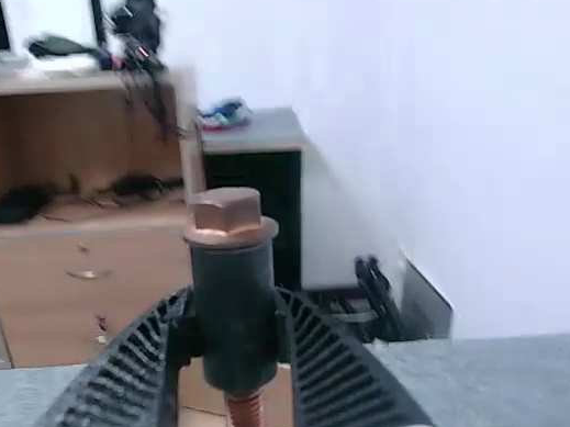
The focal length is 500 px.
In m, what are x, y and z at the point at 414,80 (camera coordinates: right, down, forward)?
(0.322, -0.331, 1.267)

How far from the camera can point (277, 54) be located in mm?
1519

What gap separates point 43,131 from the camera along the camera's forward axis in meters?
1.28

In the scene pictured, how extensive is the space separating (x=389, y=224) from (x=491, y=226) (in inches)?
26.34

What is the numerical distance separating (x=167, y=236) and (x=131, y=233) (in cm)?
8.3

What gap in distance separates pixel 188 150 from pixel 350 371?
107.1 centimetres

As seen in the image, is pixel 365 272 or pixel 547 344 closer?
pixel 547 344

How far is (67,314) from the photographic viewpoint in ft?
3.89

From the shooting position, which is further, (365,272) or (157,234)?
(365,272)

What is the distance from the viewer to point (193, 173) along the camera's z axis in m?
1.15

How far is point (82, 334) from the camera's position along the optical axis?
3.941 feet

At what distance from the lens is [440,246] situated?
3.937ft

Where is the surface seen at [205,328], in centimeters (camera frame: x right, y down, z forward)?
(-1.9, 2.8, 12.1)

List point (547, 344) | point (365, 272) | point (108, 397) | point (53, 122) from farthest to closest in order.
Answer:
point (365, 272) → point (53, 122) → point (547, 344) → point (108, 397)

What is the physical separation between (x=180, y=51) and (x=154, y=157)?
40.4 centimetres

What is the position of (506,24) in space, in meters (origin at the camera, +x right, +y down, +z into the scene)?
(0.365, -0.311, 0.845)

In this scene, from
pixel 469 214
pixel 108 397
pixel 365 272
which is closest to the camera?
pixel 108 397

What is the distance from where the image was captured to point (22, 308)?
117.6 centimetres

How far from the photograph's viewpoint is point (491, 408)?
0.42 meters

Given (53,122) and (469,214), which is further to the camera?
(53,122)

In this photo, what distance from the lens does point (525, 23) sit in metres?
0.79

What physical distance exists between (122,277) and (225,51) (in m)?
0.76

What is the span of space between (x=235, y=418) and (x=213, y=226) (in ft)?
0.18
